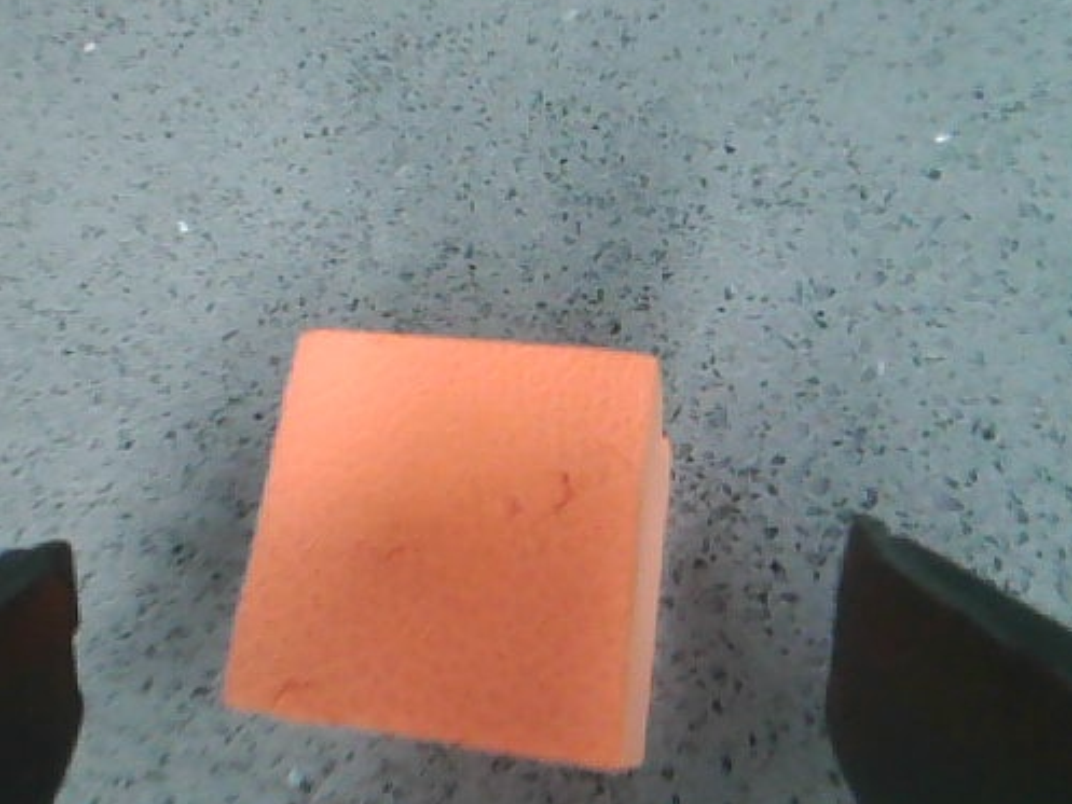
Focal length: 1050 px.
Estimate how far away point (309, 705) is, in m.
0.152
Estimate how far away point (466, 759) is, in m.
0.206
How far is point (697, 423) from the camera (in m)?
0.217
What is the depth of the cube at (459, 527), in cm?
15.4
